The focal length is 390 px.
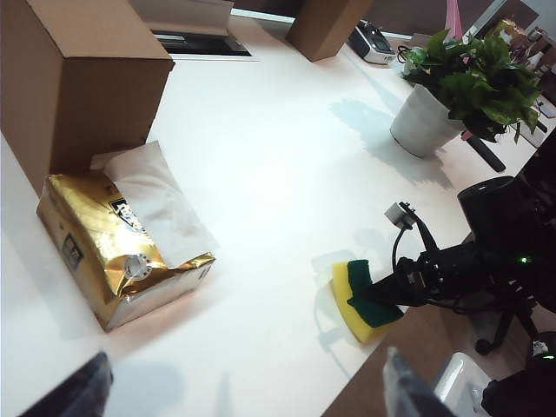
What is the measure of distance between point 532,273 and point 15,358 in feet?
1.59

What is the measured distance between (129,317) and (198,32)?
623mm

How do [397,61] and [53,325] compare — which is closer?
[53,325]

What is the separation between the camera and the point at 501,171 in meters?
1.22

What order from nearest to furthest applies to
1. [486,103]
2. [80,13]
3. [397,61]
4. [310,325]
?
[80,13] → [310,325] → [486,103] → [397,61]

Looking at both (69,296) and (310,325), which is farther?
(310,325)

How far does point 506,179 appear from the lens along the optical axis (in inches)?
17.27

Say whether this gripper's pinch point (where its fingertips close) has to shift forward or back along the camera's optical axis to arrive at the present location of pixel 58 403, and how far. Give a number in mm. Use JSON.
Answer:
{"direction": "back", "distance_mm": 19}

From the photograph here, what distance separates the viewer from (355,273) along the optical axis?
0.53 metres

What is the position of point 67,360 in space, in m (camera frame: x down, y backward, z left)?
(0.119, -0.312, 0.172)

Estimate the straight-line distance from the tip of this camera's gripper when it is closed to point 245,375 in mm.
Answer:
311

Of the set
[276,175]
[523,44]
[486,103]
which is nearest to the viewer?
[276,175]

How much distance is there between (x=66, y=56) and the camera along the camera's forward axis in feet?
0.90

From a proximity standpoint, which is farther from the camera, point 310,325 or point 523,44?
point 523,44

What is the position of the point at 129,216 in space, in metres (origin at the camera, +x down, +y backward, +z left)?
(0.006, -0.348, 0.137)

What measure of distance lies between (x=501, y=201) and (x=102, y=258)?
0.39 meters

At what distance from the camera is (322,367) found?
0.43m

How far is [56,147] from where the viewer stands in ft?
1.09

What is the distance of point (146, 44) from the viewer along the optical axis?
0.33 metres

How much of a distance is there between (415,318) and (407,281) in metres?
1.52

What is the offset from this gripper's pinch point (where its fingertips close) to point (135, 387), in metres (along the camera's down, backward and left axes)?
(0.109, -0.231, 0.114)

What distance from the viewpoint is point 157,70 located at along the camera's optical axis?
1.094ft

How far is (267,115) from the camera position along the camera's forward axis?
2.338ft

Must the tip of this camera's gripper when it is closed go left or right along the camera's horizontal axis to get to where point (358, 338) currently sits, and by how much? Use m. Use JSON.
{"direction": "right", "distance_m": 0.098}

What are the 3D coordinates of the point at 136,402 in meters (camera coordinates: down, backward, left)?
(0.155, -0.319, 0.120)

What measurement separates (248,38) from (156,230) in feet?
2.17

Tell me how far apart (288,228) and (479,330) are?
6.301 feet
